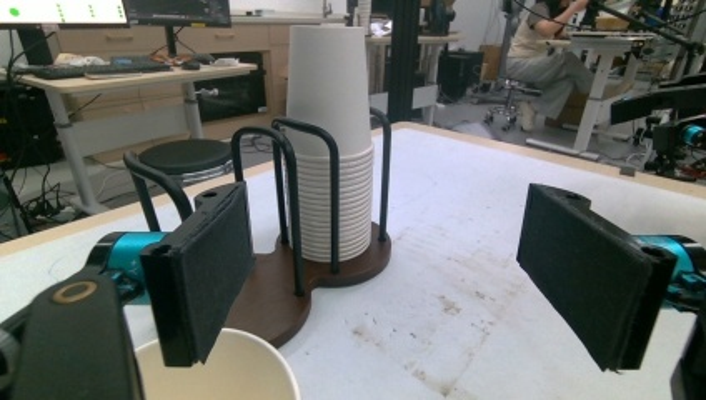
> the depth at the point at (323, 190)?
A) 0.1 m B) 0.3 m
B)
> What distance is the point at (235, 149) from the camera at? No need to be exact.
0.3 m
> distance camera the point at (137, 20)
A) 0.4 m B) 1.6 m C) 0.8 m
B)
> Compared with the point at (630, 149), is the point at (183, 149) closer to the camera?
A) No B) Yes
B)
